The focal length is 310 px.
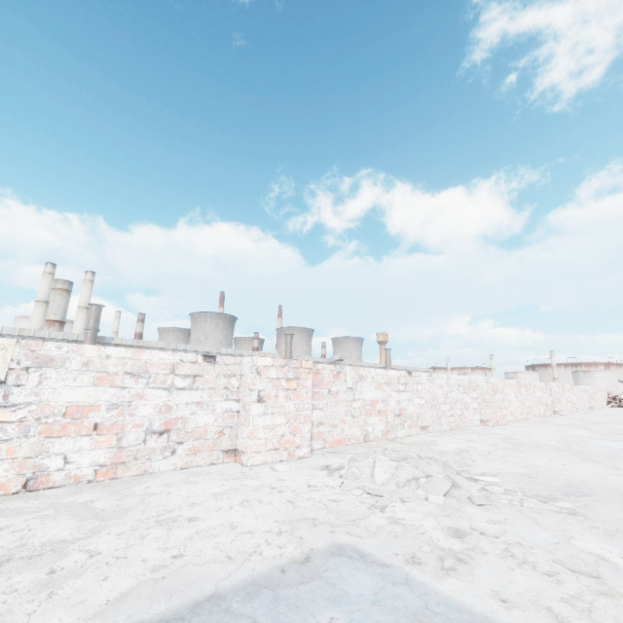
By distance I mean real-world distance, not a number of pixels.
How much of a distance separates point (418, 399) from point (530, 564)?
3165mm

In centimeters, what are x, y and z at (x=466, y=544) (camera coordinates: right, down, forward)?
(60, 90, 120)

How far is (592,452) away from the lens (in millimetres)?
3121

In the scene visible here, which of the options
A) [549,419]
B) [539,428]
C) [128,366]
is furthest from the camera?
[549,419]

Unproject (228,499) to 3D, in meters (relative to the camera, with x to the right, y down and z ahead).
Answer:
(-0.43, 0.98, 1.62)

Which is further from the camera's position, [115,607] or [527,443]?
[527,443]

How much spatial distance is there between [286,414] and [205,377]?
28.1 inches

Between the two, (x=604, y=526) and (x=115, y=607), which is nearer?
(x=115, y=607)

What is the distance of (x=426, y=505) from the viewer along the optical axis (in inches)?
62.8

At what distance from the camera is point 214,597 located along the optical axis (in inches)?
34.4

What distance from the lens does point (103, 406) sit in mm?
1928

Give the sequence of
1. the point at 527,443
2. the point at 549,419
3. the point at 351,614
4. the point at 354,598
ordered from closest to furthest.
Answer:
the point at 351,614, the point at 354,598, the point at 527,443, the point at 549,419

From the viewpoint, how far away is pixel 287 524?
1.35 meters

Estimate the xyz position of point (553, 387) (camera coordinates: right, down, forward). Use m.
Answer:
(6.32, 2.00, 8.14)

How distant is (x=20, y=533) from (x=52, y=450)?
63 centimetres

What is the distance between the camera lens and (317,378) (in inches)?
121

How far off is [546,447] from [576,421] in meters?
4.10

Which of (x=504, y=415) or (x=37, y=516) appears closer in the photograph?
(x=37, y=516)

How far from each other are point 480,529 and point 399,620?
2.40 ft

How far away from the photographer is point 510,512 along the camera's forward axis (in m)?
1.53

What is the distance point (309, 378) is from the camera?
2.76m

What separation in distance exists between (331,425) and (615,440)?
3755 millimetres

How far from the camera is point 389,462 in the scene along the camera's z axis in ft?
6.52
